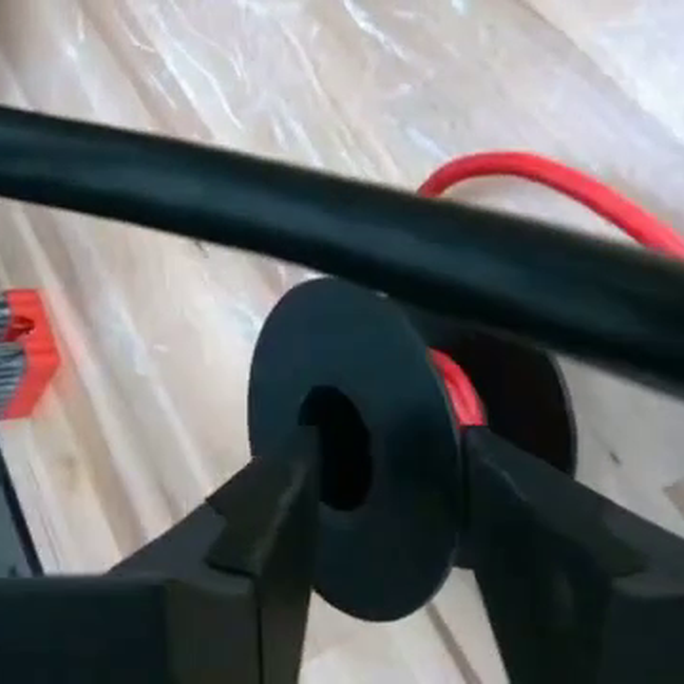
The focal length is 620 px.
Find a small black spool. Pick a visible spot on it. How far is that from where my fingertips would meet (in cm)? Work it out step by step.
Where the fingertips would meet: pixel (394, 447), depth ≈ 10.9 cm
Small black spool: pixel (346, 380), depth ≈ 11.4 cm
Ahead = object depth - fingertip depth = 11.4 - 10.9 = 0.5 cm
Right of the fingertips ≈ -0.8 cm
Down from the fingertips ≈ -1.1 cm
Straight-line distance = sqrt(ahead^2 + right^2 + down^2) = sqrt(0.5^2 + (-0.8)^2 + (-1.1)^2) = 1.4 cm
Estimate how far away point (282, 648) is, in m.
0.071
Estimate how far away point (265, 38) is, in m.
0.177
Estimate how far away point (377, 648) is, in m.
0.172
